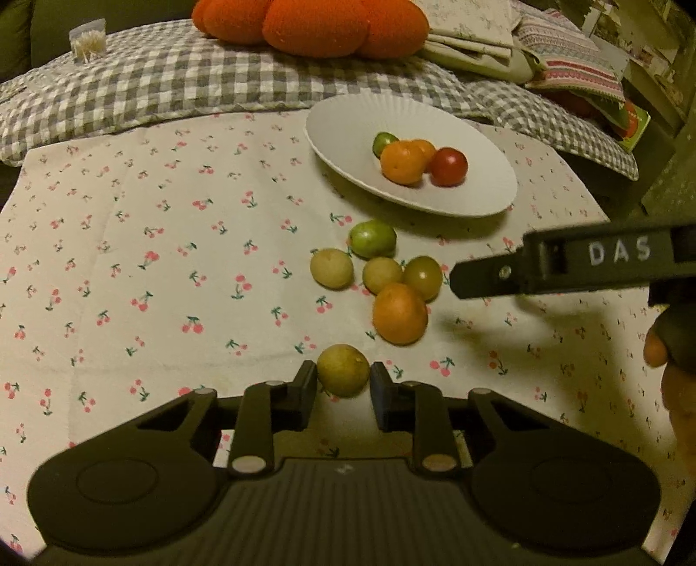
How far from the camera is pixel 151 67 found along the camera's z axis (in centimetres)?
28.1

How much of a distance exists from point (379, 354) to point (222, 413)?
119mm

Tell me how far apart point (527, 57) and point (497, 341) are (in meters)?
0.629

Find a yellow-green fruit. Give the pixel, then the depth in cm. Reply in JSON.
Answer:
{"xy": [343, 370], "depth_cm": 14.9}

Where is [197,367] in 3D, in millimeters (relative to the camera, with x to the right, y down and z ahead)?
(-86, 43, 173)

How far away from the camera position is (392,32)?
317 millimetres

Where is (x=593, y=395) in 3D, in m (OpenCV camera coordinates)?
(0.207, 0.084, 0.200)

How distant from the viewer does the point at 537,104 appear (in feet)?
1.552

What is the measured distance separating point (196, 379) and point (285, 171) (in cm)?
19.8

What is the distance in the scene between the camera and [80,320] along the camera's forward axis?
0.556 feet

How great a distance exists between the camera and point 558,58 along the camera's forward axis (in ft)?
1.453

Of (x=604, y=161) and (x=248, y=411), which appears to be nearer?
(x=248, y=411)

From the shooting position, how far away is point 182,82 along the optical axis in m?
0.292

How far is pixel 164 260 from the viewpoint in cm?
20.9

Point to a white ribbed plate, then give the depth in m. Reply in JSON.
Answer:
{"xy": [348, 130], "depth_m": 0.303}

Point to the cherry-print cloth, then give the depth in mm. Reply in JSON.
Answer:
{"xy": [173, 283], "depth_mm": 201}

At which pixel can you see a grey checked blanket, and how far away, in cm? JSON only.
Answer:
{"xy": [173, 87], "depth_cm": 29.0}

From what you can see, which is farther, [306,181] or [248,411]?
[306,181]

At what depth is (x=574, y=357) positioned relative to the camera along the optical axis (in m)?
0.218

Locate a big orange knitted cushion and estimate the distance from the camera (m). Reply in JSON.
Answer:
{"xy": [313, 26], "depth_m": 0.282}

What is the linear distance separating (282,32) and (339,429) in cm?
40.1

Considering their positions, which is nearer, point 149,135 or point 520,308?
point 520,308
